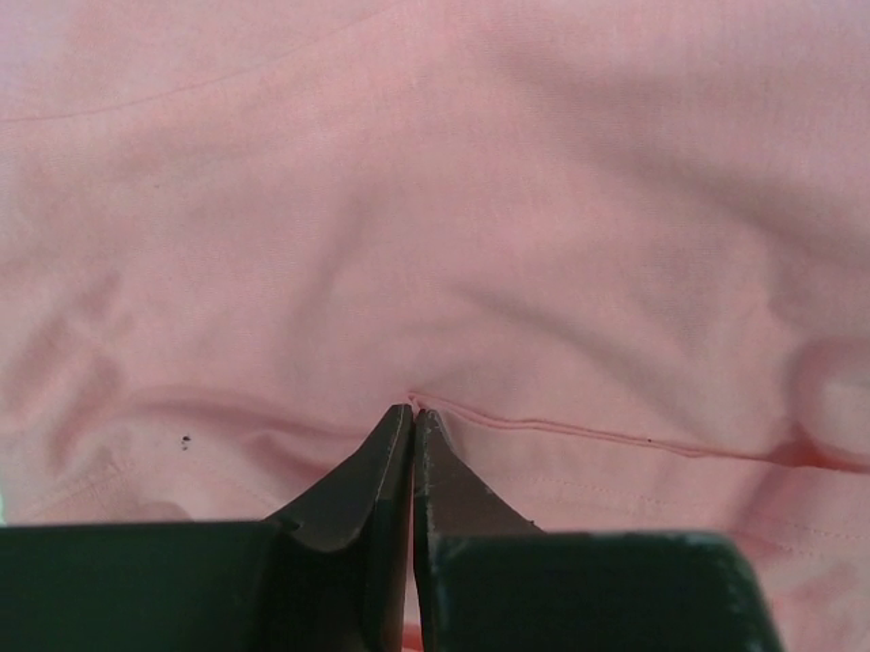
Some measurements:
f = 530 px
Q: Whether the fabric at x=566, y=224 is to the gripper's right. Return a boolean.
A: true
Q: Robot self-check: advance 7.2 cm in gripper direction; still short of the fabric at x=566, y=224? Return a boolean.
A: false
